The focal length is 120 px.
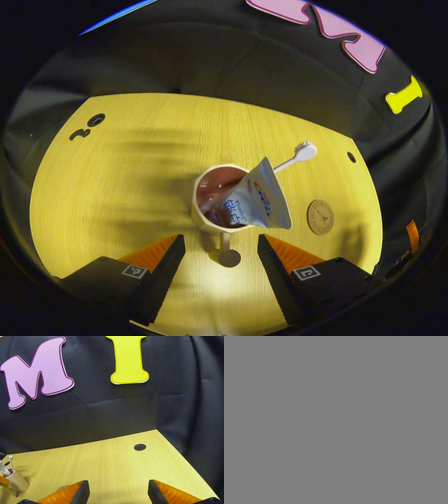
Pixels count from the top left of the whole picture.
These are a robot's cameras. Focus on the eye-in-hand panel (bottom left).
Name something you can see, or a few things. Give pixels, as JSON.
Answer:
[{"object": "cup", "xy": [18, 481]}]

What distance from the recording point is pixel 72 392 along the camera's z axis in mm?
478

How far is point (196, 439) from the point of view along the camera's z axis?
0.505 metres

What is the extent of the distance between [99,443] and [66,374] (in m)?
0.414

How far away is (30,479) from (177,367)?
894 mm

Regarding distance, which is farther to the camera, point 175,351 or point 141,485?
point 175,351

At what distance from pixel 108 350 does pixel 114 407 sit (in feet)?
0.959

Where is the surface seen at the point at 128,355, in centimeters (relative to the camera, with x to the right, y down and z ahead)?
(6.4, -31.1, 42.8)

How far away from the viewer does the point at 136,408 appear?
559mm

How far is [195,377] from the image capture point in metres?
0.452

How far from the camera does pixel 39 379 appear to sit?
41.5 centimetres

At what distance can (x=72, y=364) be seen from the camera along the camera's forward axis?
421 millimetres

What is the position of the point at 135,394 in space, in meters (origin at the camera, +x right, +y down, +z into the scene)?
(0.105, -0.135, 0.520)

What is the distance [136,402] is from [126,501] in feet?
1.511

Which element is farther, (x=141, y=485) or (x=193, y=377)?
(x=193, y=377)

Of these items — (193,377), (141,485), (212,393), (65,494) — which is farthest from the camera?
(193,377)

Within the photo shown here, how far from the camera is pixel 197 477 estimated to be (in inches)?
9.86

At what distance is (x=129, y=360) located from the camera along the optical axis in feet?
1.442
